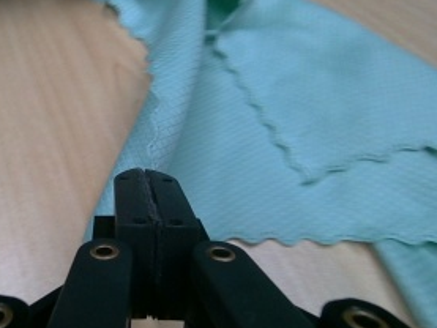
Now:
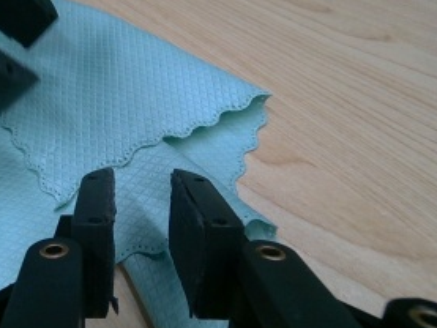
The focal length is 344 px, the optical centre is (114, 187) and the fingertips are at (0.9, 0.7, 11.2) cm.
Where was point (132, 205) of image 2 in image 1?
[386, 198]
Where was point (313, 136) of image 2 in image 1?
out of view
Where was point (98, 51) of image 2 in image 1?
[351, 56]
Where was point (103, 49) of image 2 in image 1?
[356, 56]
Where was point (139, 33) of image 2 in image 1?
[396, 49]
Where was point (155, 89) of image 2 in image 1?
[414, 101]
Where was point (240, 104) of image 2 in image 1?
out of view
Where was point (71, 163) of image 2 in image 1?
[323, 147]
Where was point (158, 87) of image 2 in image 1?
[417, 100]
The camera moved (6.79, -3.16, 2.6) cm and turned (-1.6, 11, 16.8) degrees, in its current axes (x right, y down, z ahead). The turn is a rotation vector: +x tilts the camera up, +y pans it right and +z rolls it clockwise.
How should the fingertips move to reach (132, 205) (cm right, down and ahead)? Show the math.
In image 1: (386, 198)
Lens distortion: small
Without the rotation = (386, 198) rotated by (1.6, -11, -16.8) degrees = (285, 127)
Disparity in x = 285 - 132 = 153 px
Pixels from centre = 285 - 114 = 171 px
Depth = (focal length * move right - pixels from centre * move ahead) / disparity = (344 * 6.79 - 171 * 2.6) / 153 = (2335.76 - 444.6) / 153 = 1891.16 / 153 = 12.4 cm
Right of the camera = (x - centre x) * depth / focal length = (132 - 114) * 12.4 / 344 = 0.6 cm
Down from the camera = (y - centre y) * depth / focal length = (205 - 187) * 12.4 / 344 = 0.6 cm
Offset = (right, down, depth) - fingertips = (0.6, 0.6, 12.4) - (0.9, 0.7, 11.2) = (-0.3, -0.1, 1.2) cm
Is that point where the fingertips would close? maybe
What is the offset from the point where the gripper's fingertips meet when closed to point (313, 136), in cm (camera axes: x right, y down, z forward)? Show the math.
In image 1: out of view, so can't triangulate
Estimated depth ~ 14.1 cm
Right of the camera = (x - centre x) * depth / focal length = (313 - 114) * 14.1 / 344 = 8.2 cm
Down from the camera = (y - centre y) * depth / focal length = (136 - 187) * 14.1 / 344 = -2.1 cm
Offset = (right, down, depth) - fingertips = (8.2, -2.1, 14.1) - (0.9, 0.7, 11.2) = (7.3, -2.8, 2.9) cm
Is that point where the fingertips would close? no
